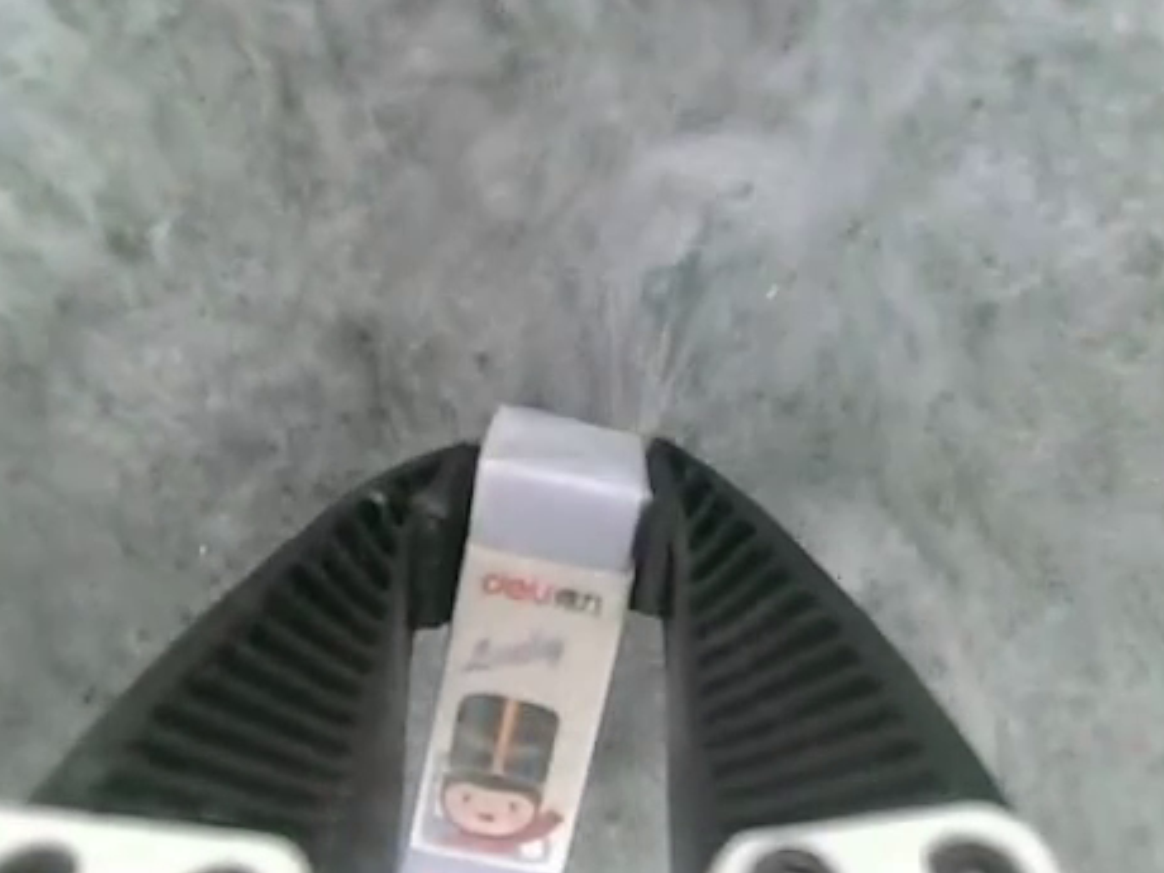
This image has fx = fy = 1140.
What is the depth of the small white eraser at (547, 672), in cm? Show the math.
True size: about 1.7 cm
Opposite edges: (448, 653), (607, 684)
Size in pixels = sqrt((607 - 448)^2 + (684 - 653)^2) = 162 px
Depth = focal length * true size / size in pixels = 1140 * 1.7 / 162 = 12.0 cm
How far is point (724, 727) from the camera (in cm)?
9.3
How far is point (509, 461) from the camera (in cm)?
12.2
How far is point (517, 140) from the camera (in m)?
0.142
